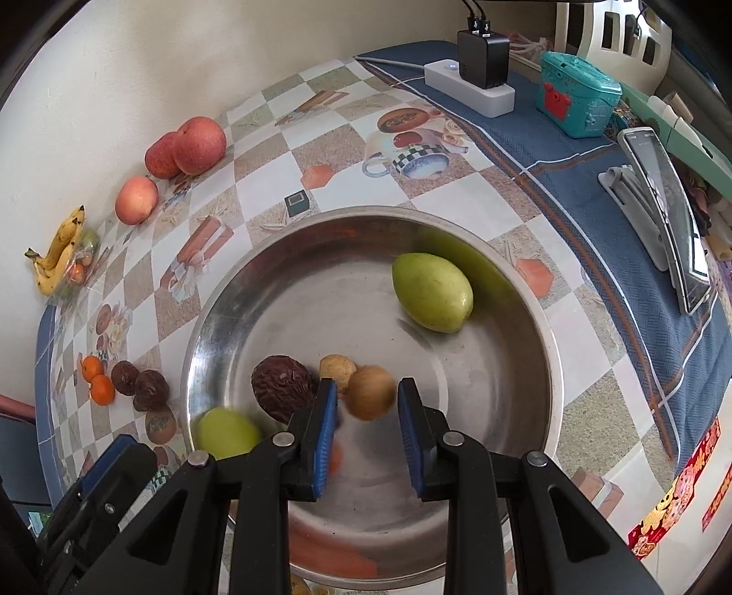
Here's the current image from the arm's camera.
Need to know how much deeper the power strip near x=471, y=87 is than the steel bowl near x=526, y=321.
78 millimetres farther.
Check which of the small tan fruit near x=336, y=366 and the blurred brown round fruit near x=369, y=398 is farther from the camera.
Probably the small tan fruit.
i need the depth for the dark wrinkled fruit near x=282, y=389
Approximately 148 millimetres.
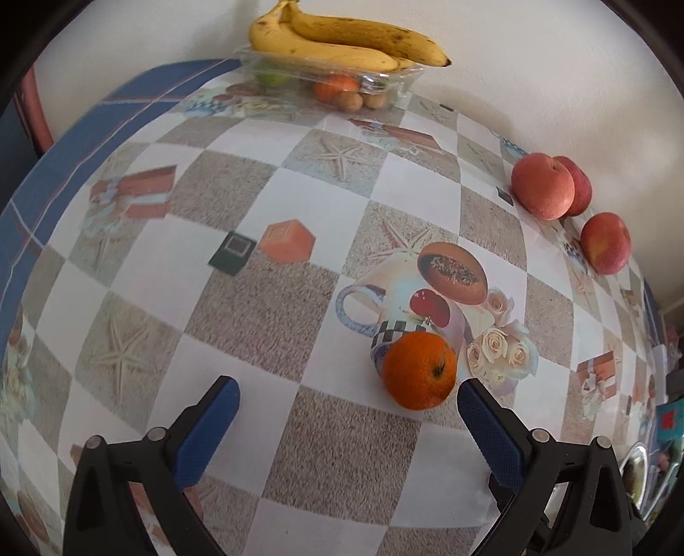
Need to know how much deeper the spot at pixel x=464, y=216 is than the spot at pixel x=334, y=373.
53 millimetres farther.
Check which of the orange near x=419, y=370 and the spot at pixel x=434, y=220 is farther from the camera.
Probably the spot at pixel x=434, y=220.
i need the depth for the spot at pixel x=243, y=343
Approximately 121 millimetres.
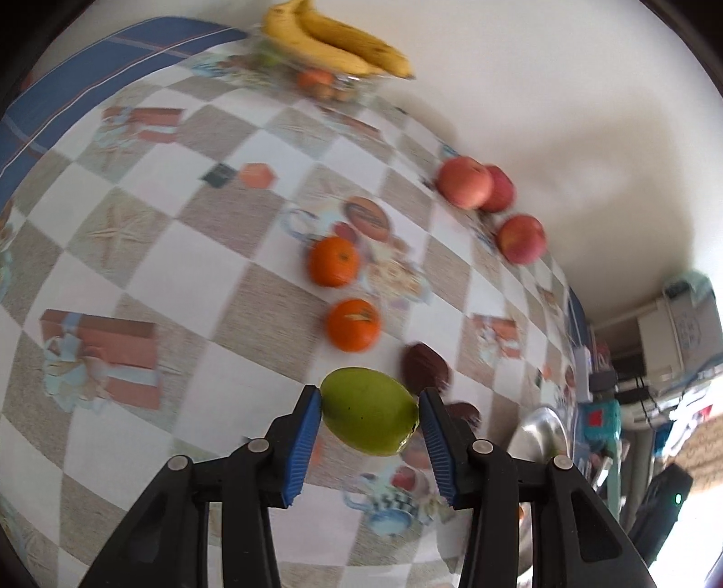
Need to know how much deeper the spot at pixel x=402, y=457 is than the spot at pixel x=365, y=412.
85 millimetres farther.
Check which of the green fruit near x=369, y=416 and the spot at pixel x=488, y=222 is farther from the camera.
Probably the spot at pixel x=488, y=222.
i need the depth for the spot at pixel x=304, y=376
Approximately 172 millimetres.
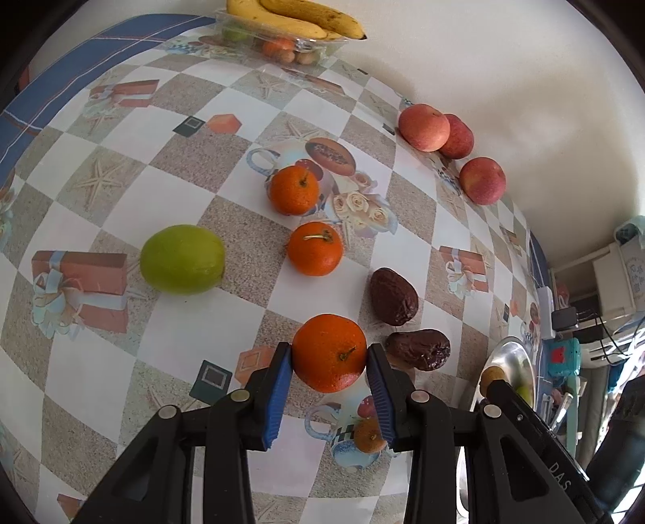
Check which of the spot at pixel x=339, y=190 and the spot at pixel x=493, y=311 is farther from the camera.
Probably the spot at pixel x=493, y=311.
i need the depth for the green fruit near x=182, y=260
Approximately 108 millimetres.
